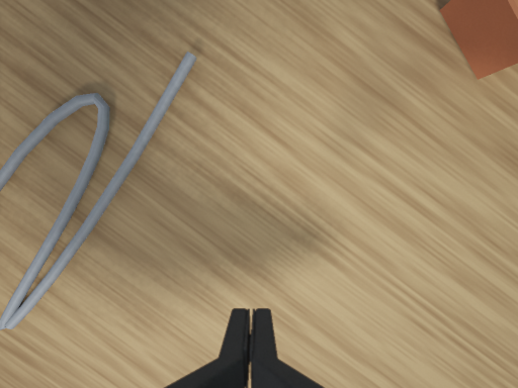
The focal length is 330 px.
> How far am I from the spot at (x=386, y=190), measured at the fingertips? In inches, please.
3.8 in
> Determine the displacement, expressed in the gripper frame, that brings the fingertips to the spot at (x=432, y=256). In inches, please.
right 3.6 in / up 0.1 in / forward 2.1 in
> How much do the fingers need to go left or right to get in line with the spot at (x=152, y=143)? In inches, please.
left 2.1 in
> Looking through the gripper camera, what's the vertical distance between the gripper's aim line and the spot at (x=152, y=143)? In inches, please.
up 2.3 in
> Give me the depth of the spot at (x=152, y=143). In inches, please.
6.8 in
